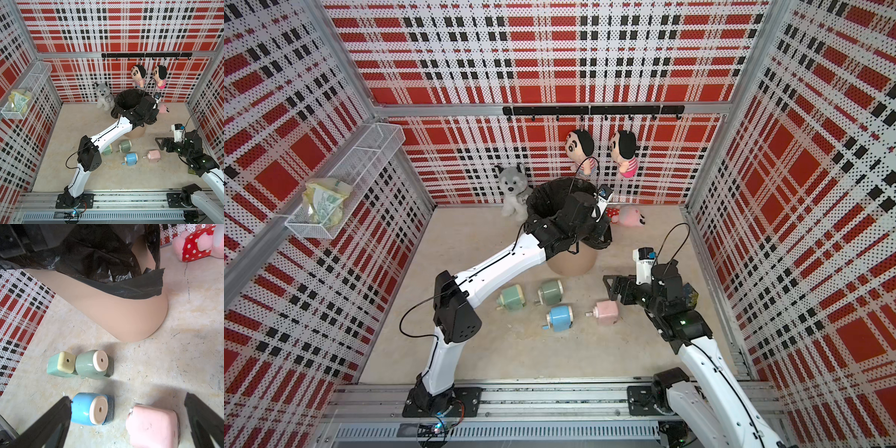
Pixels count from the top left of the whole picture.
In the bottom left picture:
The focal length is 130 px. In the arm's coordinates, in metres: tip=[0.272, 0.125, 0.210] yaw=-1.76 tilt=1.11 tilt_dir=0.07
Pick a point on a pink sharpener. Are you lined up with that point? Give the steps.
Pink sharpener: at (152, 425)
Spot straight below the gripper: (165, 414)
Error right in the picture ≈ -0.023 m
Error up in the picture ≈ -0.014 m
Picture right, in the arm's axes = (cos(yaw), sin(yaw)) = (cos(-1.76), sin(-1.76)) = (-0.188, -0.982)
Picture up, in the arm's axes = (-sin(yaw), cos(yaw)) = (0.982, -0.188)
Move = error right × picture right + error up × picture up = -0.023 × (-0.188, -0.982) + (-0.014) × (0.982, -0.188) = (-0.009, 0.025) m
New position = tip + move = (0.272, 0.125) + (-0.009, 0.025) = (0.263, 0.150) m
Distance to move = √((-0.009)² + 0.025²) = 0.027 m
Lined up (within 0.02 m)? 0.027 ≥ 0.02, so no
